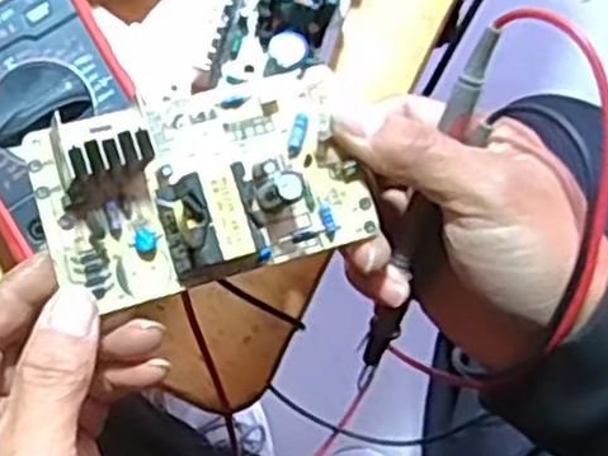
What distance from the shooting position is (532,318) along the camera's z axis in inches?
13.04

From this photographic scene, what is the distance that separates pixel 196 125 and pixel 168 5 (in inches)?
4.94

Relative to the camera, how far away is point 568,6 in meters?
1.083

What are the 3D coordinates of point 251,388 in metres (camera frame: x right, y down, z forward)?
(-0.025, 0.072, 0.404)

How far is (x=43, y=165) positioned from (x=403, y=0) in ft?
0.730

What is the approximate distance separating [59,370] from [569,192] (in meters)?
0.194

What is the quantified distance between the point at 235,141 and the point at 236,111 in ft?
0.039

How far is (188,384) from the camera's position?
1.301ft

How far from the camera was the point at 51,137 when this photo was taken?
1.015ft

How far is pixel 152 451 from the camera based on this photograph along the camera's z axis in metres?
0.502

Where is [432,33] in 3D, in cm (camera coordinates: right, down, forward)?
(6.2, -9.7, 44.6)

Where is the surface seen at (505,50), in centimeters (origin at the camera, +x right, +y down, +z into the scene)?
(22.1, -20.1, 102.3)

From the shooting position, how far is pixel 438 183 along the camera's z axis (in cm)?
33.0

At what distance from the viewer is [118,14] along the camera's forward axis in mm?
420

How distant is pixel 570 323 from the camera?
32.8 centimetres

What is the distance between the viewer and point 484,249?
32.9 cm
